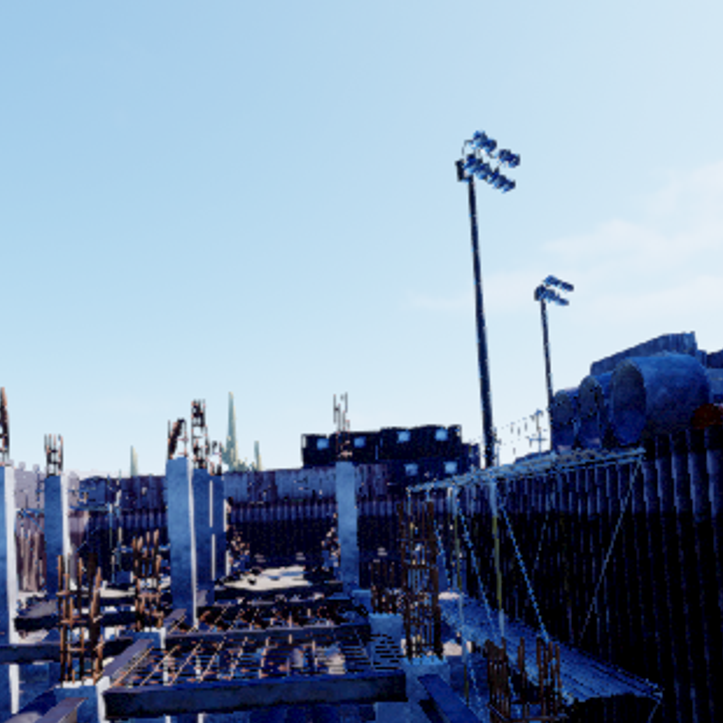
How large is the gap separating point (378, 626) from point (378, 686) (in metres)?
4.75

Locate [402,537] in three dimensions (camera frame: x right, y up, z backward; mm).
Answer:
(591, -2676, -10848)

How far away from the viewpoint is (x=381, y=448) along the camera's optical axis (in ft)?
186

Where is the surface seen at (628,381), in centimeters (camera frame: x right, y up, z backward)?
(531, -53, -1530)

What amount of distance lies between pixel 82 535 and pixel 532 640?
123 ft

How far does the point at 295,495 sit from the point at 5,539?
33.1 meters

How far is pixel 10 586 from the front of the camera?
763 inches

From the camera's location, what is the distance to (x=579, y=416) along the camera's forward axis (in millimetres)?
17096

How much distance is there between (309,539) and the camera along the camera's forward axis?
160ft

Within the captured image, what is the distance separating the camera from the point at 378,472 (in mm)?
52731

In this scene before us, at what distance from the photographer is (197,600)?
21.4 meters

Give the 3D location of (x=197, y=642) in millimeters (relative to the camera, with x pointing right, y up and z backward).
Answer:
(-3452, -5936, -14783)

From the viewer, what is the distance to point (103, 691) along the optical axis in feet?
33.0

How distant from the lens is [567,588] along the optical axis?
15880 millimetres

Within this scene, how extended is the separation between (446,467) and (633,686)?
41.2 meters

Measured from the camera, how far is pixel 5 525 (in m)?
19.5
